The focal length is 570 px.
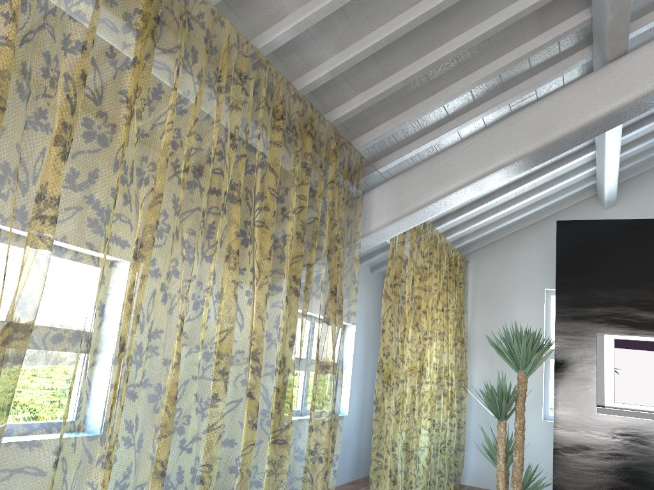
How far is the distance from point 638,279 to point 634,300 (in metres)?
0.18

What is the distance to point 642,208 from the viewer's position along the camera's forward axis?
626 centimetres

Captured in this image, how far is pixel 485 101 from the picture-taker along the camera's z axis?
403cm

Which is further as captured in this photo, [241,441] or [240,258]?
[240,258]

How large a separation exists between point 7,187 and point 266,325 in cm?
346

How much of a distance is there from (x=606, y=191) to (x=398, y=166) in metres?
2.69

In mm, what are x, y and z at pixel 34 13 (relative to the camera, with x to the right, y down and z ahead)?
(-2307, -1824, 4462)

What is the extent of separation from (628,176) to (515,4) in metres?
3.92

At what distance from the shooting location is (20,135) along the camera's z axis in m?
6.78

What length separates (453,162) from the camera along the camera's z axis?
3.84 meters

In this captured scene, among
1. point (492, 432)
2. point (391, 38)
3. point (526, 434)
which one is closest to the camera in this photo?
point (391, 38)

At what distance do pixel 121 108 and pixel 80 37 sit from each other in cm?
91

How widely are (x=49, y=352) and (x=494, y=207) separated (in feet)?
17.1

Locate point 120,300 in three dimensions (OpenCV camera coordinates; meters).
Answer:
(-2.52, 0.67, 6.91)

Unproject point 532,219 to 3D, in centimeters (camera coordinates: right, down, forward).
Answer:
(241, -30, 665)

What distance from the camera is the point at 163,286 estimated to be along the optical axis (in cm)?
630

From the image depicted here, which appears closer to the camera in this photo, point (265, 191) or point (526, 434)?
point (526, 434)

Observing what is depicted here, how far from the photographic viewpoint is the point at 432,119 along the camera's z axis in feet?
13.2

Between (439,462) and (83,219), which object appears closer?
(83,219)

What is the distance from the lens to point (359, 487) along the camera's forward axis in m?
5.65

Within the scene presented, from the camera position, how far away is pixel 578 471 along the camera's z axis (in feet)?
14.7

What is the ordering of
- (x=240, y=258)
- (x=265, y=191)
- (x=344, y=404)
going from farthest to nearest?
1. (x=265, y=191)
2. (x=344, y=404)
3. (x=240, y=258)

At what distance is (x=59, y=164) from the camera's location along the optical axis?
10739 mm
